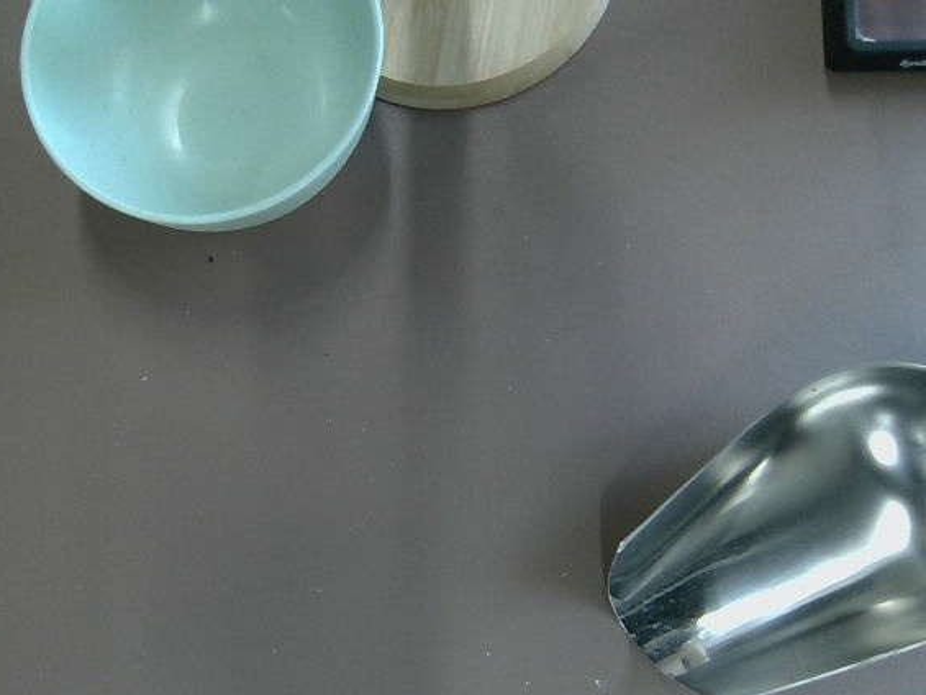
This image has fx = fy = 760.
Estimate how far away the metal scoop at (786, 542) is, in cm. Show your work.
Actual size ≈ 9.8 cm
Endpoints: (749, 427), (829, 676)
Size in the image = sqrt((829 - 749)^2 + (676 - 427)^2) = 262 px
Distance from the camera = focal length * actual size / size in the image = 760 * 9.8 / 262 = 28.4 cm
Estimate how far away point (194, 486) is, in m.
0.32
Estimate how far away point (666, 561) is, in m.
0.29
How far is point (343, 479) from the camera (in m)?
0.32
